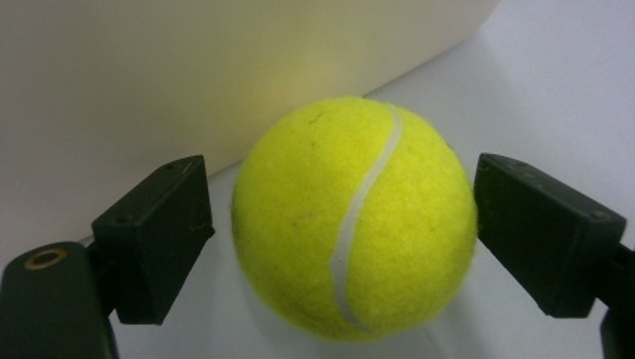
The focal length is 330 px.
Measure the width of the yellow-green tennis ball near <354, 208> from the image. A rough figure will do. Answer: 6 centimetres.
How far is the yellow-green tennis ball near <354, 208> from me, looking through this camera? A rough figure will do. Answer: 7 centimetres.
